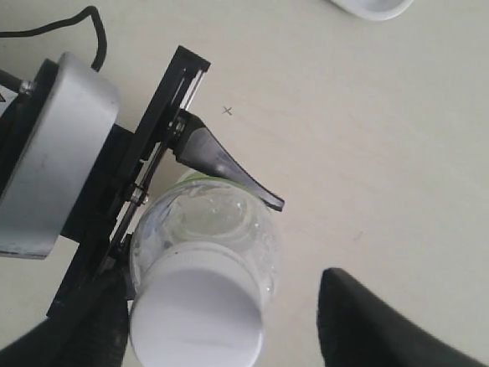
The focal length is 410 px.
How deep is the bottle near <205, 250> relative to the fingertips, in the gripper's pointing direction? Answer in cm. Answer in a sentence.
To be level with the bottle near <205, 250>, the gripper must still advance 1.1 centimeters.
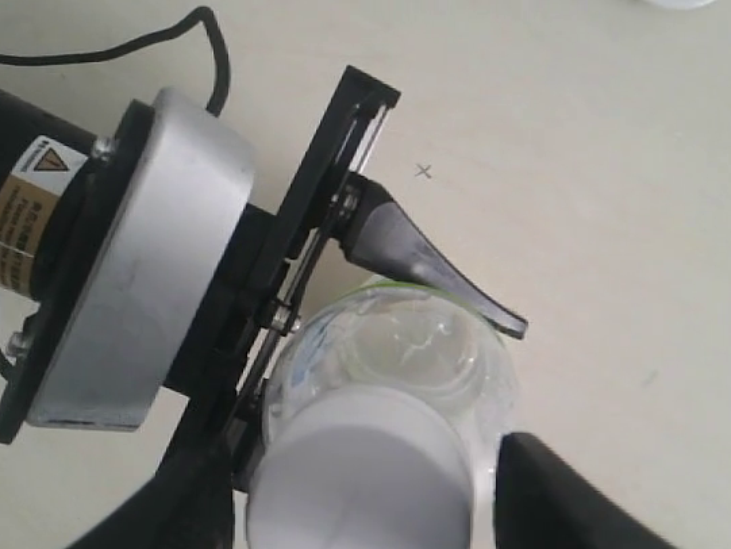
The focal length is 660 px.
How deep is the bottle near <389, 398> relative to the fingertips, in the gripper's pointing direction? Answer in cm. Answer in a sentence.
To be level with the bottle near <389, 398>, the gripper must still advance 0.6 centimeters.
